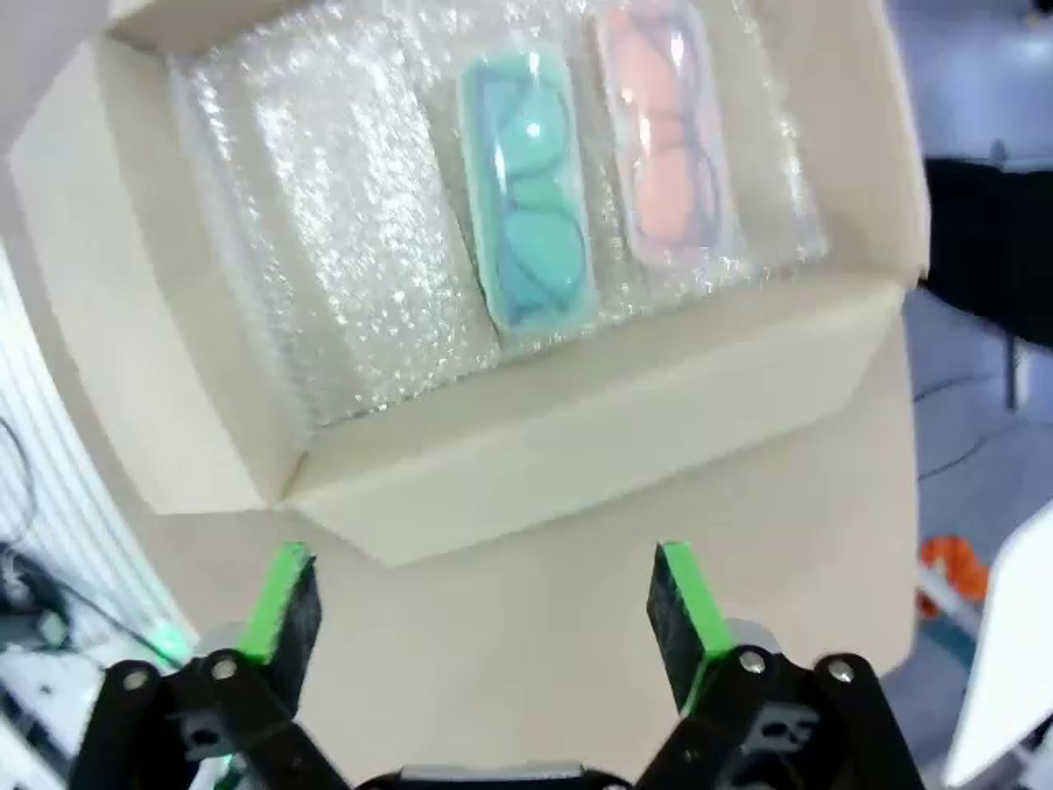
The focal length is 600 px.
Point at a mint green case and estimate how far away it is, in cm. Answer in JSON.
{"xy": [517, 94], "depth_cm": 28.0}
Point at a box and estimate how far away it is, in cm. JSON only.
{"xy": [538, 440], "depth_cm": 28.4}
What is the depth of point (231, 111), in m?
0.28
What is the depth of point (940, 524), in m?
1.58
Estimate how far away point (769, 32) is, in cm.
29.7
